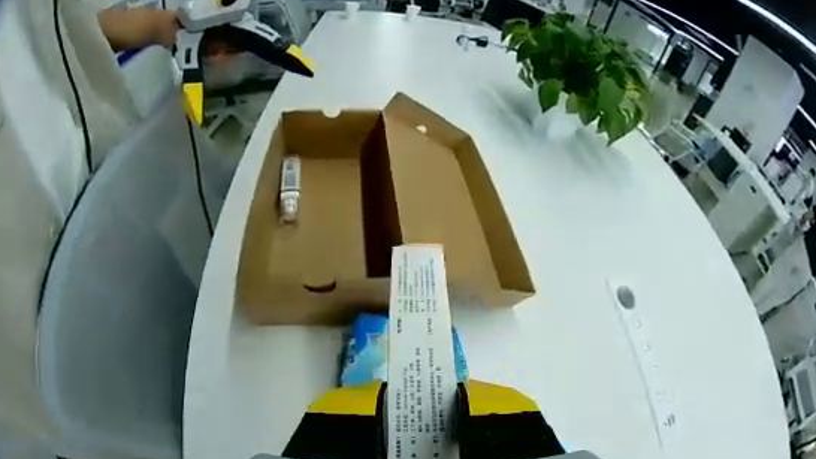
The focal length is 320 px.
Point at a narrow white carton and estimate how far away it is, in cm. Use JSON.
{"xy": [423, 380], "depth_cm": 11.5}
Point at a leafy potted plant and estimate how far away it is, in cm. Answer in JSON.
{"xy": [579, 63], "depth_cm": 49.0}
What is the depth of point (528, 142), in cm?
63.5
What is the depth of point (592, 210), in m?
0.533
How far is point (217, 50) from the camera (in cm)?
27.5
